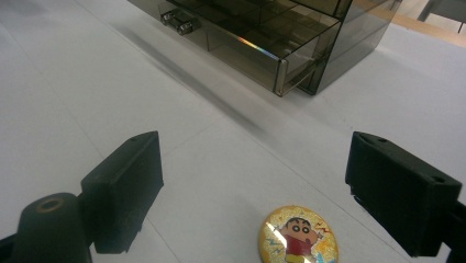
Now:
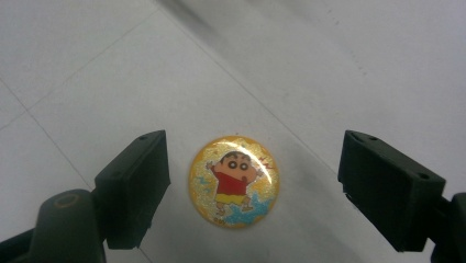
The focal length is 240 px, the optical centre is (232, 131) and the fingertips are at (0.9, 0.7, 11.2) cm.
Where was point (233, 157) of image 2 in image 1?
[295, 222]
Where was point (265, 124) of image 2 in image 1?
[314, 197]
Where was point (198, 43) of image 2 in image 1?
[254, 139]
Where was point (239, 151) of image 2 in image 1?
[299, 217]
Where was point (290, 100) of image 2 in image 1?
[330, 180]
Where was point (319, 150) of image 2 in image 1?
[363, 220]
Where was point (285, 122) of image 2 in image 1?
[330, 196]
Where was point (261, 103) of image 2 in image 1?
[307, 182]
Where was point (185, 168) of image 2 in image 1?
[253, 233]
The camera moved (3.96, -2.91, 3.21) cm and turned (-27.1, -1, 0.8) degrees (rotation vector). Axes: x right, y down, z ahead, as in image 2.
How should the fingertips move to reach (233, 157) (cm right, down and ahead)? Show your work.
Match in image 1: (295, 222)
Lens distortion: small
Without the rotation = (295, 222) rotated by (27.1, 1, -0.8) degrees = (296, 104)
Shift in x = 296 − 233 = 63 px
Pixels from centre = 296 − 232 = 64 px
Depth = (focal length × move right − pixels from centre × move ahead) ÷ shift = (240 × 3.96 − 64 × 3.21) ÷ 63 = (950.4 − 205.44) ÷ 63 = 744.96 ÷ 63 = 11.8 cm
Right of the camera = (x − centre x) × depth ÷ focal length = (233 − 232) × 11.8 ÷ 240 = 0.0 cm
Down from the camera = (y − centre y) × depth ÷ focal length = (157 − 131) × 11.8 ÷ 240 = 1.3 cm
Offset = (right, down, depth) − fingertips = (0.0, 1.3, 11.8) − (0.9, 0.7, 11.2) = (-0.9, 0.6, 0.6) cm
Between the fingers? yes
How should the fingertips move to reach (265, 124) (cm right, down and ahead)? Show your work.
Match in image 1: (314, 197)
Lens distortion: small
Without the rotation = (314, 197) rotated by (27.1, 1, -0.8) degrees = (318, 80)
Shift in x = 318 − 265 = 53 px
Pixels from centre = 318 − 232 = 86 px
Depth = (focal length × move right − pixels from centre × move ahead) ÷ shift = (240 × 3.96 − 86 × 3.21) ÷ 53 = (950.4 − 276.06) ÷ 53 = 674.34 ÷ 53 = 12.7 cm
Right of the camera = (x − centre x) × depth ÷ focal length = (265 − 232) × 12.7 ÷ 240 = 1.7 cm
Down from the camera = (y − centre y) × depth ÷ focal length = (124 − 131) × 12.7 ÷ 240 = -0.4 cm
Offset = (right, down, depth) − fingertips = (1.7, -0.4, 12.7) − (0.9, 0.7, 11.2) = (0.8, -1.1, 1.5) cm
Between the fingers? no
